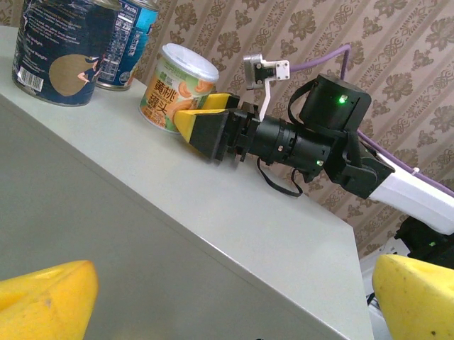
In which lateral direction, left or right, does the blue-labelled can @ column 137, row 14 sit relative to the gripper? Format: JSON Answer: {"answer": "left"}
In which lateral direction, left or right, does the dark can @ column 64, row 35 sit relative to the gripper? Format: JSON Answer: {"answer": "left"}
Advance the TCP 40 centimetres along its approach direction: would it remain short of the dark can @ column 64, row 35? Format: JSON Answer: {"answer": false}
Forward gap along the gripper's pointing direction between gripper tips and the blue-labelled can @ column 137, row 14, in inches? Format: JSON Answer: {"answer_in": 11.3}
